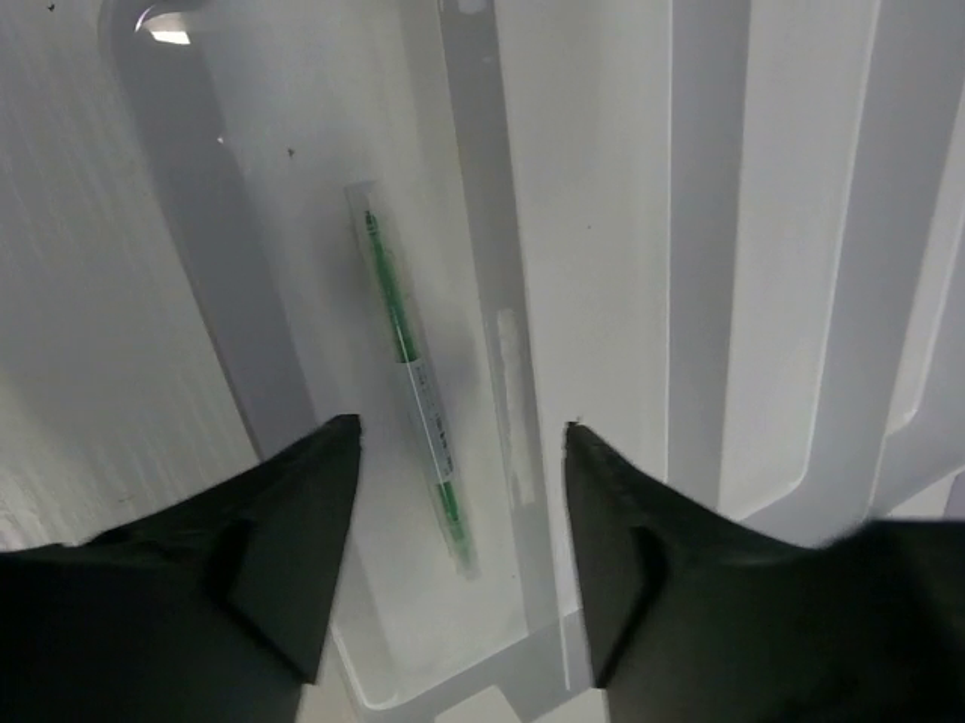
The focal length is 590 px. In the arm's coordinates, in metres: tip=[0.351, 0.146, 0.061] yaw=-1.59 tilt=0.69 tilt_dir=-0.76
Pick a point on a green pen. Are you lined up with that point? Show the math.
Green pen: at (410, 377)
Where the gripper would land if it went straight down: (392, 370)
Offset right in the image ≈ 0.006 m
Offset up in the image ≈ -0.003 m
Image right, in the arm's axes = (cos(yaw), sin(yaw)) = (cos(-1.59), sin(-1.59)) = (-0.019, -1.000)
Image up, in the arm's axes = (-sin(yaw), cos(yaw)) = (1.000, -0.019)
Move = offset right × image right + offset up × image up = 0.006 × (-0.019, -1.000) + (-0.003) × (1.000, -0.019) = (-0.003, -0.006) m
New position = tip + move = (0.351, 0.146) + (-0.003, -0.006) = (0.348, 0.140) m
Length of the move = √((-0.003)² + (-0.006)²) = 0.007 m
Lined up (within 0.02 m)? 0.007 < 0.02, so yes
